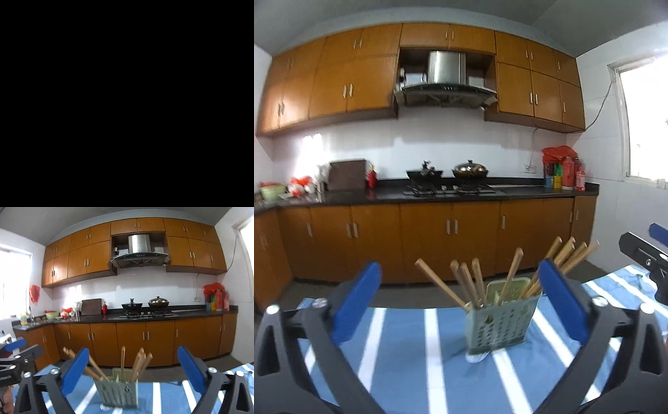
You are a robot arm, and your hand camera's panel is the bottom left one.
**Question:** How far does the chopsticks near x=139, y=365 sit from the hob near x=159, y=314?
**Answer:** Approximately 1.36 m.

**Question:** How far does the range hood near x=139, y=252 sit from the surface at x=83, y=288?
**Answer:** Approximately 1.27 m.

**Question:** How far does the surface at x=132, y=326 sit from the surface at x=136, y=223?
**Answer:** Approximately 1.67 m.

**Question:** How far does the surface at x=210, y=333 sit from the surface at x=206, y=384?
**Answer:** Approximately 1.67 m.

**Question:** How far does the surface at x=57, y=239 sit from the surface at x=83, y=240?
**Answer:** Approximately 0.82 m.

